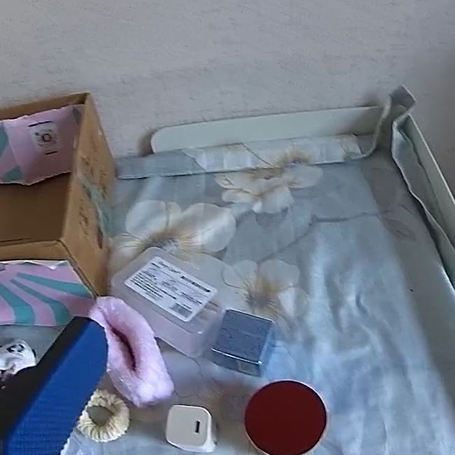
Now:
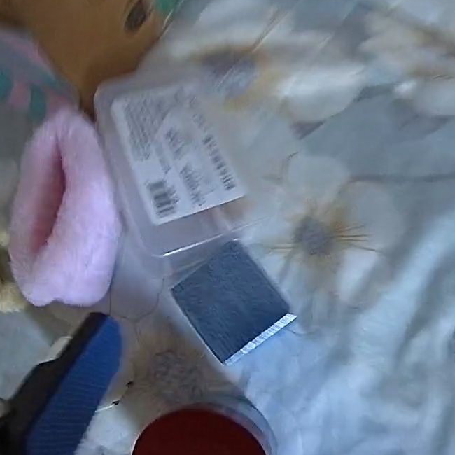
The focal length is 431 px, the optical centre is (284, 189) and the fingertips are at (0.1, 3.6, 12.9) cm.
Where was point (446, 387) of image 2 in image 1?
[372, 325]
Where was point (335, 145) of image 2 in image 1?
[240, 254]
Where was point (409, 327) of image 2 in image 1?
[332, 310]
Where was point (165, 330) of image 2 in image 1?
[215, 387]
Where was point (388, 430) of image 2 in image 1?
[360, 360]
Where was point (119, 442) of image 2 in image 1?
out of view
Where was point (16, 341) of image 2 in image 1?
out of view
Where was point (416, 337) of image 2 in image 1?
[339, 312]
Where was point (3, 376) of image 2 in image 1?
out of view
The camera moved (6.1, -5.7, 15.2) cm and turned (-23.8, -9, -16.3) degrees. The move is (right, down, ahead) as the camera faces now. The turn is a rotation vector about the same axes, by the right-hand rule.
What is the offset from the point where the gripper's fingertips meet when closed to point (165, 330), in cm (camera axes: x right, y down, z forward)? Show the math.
In image 1: (215, 387)
Lens distortion: too large to triangulate
Depth ≈ 19.8 cm
Right of the camera ≈ -5.8 cm
Down from the camera ≈ 6.9 cm
From the fingertips = (right, down, depth) - fingertips = (-5.8, 6.9, 19.8) - (0.1, 3.6, 12.9) = (-5.9, 3.3, 6.9) cm
If I closed now, would that point be between the fingertips? no
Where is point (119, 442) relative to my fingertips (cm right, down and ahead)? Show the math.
In image 1: out of view, so can't triangulate
Depth ≈ 16.9 cm
Right of the camera ≈ -7.9 cm
Down from the camera ≈ 12.0 cm
From the fingertips = (right, down, depth) - fingertips = (-7.9, 12.0, 16.9) - (0.1, 3.6, 12.9) = (-8.0, 8.4, 4.0) cm
If I closed now, would that point be between the fingertips? no
